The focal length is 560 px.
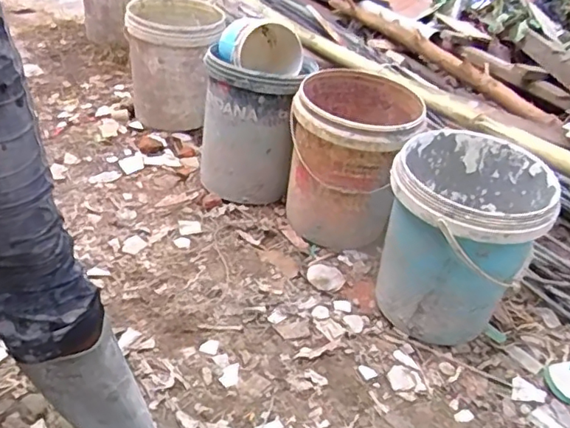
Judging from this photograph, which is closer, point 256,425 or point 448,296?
point 256,425

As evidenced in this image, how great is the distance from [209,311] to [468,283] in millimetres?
544

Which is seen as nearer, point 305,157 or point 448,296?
point 448,296

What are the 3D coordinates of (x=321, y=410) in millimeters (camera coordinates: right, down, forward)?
(69, 369, 1061)

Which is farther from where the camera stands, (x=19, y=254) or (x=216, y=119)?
(x=216, y=119)

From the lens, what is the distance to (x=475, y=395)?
1.147 m

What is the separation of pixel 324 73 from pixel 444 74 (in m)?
0.895

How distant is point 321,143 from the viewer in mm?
1303

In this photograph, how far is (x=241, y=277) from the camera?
1.330 metres

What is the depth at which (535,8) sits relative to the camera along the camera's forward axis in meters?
2.504

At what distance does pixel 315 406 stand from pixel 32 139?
2.350 ft

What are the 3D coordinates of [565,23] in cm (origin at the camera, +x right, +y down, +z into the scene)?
(123.4, -84.0, 251.8)

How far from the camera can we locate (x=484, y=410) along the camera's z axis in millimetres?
1118

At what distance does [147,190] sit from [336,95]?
23.19 inches

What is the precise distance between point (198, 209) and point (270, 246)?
0.762 feet

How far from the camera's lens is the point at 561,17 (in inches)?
100.31

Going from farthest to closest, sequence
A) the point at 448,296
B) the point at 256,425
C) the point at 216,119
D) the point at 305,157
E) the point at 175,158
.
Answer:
the point at 175,158 > the point at 216,119 > the point at 305,157 > the point at 448,296 > the point at 256,425

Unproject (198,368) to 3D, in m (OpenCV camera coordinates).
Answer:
(-0.170, 0.304, 1.108)

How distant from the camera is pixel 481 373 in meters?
1.189

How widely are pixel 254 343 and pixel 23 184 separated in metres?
0.683

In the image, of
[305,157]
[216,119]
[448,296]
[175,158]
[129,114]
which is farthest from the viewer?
[129,114]

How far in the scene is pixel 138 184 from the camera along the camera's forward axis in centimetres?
160.4

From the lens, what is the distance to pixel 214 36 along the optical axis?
1.719 m
